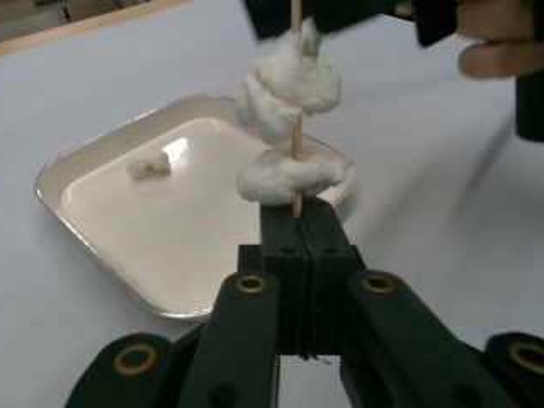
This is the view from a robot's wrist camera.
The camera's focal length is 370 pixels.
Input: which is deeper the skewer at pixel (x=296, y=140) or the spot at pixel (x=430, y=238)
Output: It's the spot at pixel (x=430, y=238).
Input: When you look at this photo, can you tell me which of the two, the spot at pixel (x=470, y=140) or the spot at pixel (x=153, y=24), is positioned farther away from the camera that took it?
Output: The spot at pixel (x=153, y=24) sits farther back.
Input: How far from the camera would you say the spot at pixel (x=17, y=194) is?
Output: Around 22.4 cm.
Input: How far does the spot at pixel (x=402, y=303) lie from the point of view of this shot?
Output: The depth is 6.4 cm.
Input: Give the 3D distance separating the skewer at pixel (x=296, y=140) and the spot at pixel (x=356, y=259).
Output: Roughly 2.8 cm in a straight line.
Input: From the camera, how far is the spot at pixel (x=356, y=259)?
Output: I'd say 7.7 cm.
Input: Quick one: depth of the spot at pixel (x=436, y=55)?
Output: I'd say 40.5 cm.
